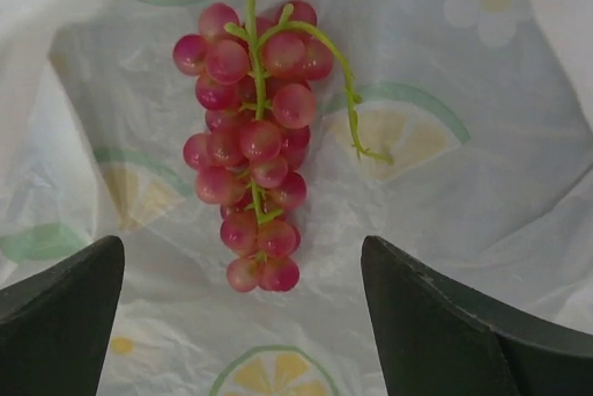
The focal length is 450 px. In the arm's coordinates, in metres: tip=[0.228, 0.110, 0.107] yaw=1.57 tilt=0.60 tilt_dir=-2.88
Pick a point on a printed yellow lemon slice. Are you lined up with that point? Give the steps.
Printed yellow lemon slice: at (406, 122)
Spot straight below the gripper: (269, 184)
Error right in the picture: about 0.063 m
Error up in the picture: about 0.027 m
Picture right, in the arm's axes = (cos(yaw), sin(yaw)) = (cos(1.57), sin(1.57)) = (0.001, 1.000)
Picture up, in the arm's axes = (-sin(yaw), cos(yaw)) = (-1.000, 0.001)
Move = error right * picture right + error up * picture up = 0.063 * (0.001, 1.000) + 0.027 * (-1.000, 0.001) = (-0.027, 0.063) m
Goal = tip + move = (0.228, 0.110) + (-0.027, 0.063) = (0.201, 0.173) m
Length of the move = sqrt((-0.027)^2 + 0.063^2) = 0.069 m
Lined up (within 0.02 m)? 0.069 >= 0.02, so no
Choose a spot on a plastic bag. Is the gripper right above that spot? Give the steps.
Plastic bag: at (20, 161)
Spot straight below the gripper: (269, 184)
Error right in the picture: about -0.153 m
Error up in the picture: about -0.004 m
Picture right, in the arm's axes = (cos(yaw), sin(yaw)) = (cos(1.57), sin(1.57)) = (0.001, 1.000)
Picture up, in the arm's axes = (-sin(yaw), cos(yaw)) = (-1.000, 0.001)
Move = error right * picture right + error up * picture up = -0.153 * (0.001, 1.000) + (-0.004) * (-1.000, 0.001) = (0.004, -0.153) m
Goal = tip + move = (0.228, 0.110) + (0.004, -0.153) = (0.232, -0.043) m
Length of the move = sqrt(0.004^2 + (-0.153)^2) = 0.153 m
Lined up (within 0.02 m)? 0.153 >= 0.02, so no
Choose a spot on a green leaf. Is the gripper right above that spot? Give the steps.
Green leaf: at (46, 242)
Spot straight below the gripper: (269, 184)
Error right in the picture: about -0.146 m
Error up in the picture: about -0.057 m
Picture right, in the arm's axes = (cos(yaw), sin(yaw)) = (cos(1.57), sin(1.57)) = (0.001, 1.000)
Picture up, in the arm's axes = (-sin(yaw), cos(yaw)) = (-1.000, 0.001)
Move = error right * picture right + error up * picture up = -0.146 * (0.001, 1.000) + (-0.057) * (-1.000, 0.001) = (0.057, -0.146) m
Goal = tip + move = (0.228, 0.110) + (0.057, -0.146) = (0.285, -0.036) m
Length of the move = sqrt(0.057^2 + (-0.146)^2) = 0.157 m
Lined up (within 0.02 m)? 0.157 >= 0.02, so no
